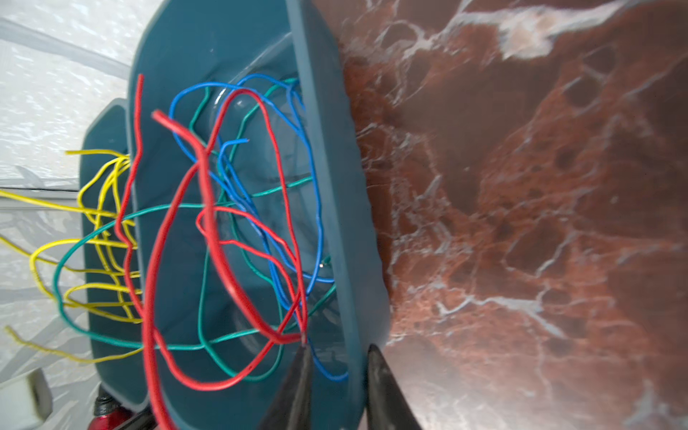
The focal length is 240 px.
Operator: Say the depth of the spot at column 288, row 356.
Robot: 0.166 m
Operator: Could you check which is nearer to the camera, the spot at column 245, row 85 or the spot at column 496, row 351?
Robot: the spot at column 496, row 351
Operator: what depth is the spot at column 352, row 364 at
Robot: 0.082 m
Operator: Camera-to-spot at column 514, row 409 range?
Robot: 0.116 m
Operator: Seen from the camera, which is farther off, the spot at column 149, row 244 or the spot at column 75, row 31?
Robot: the spot at column 75, row 31
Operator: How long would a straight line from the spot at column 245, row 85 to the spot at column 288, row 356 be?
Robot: 0.195 m
